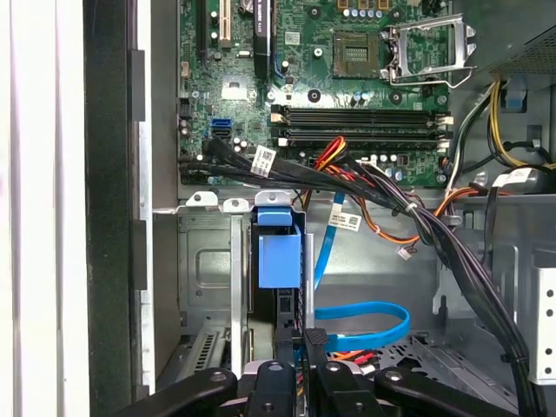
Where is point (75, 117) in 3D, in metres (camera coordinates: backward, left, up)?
(-0.315, 0.185, 0.087)

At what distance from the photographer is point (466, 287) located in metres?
0.213

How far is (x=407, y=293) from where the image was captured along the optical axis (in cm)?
33.5

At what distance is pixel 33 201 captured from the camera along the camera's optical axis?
31.5 centimetres

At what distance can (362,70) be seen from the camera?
0.308m

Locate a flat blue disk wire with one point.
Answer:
(367, 339)

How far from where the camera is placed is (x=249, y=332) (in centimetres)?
17.5

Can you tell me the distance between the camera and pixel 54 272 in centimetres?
31.8

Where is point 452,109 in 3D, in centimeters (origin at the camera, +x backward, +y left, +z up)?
(-32.4, -16.7, 9.8)

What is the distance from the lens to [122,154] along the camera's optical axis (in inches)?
5.84

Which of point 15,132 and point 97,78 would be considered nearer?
point 97,78

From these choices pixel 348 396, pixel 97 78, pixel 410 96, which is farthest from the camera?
pixel 410 96

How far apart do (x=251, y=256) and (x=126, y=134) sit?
81 mm

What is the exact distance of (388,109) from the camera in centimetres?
30.7

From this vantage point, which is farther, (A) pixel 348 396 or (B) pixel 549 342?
(B) pixel 549 342

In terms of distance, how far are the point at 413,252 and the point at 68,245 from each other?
323mm

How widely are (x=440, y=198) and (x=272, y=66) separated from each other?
192 millimetres

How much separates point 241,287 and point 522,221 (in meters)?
0.191
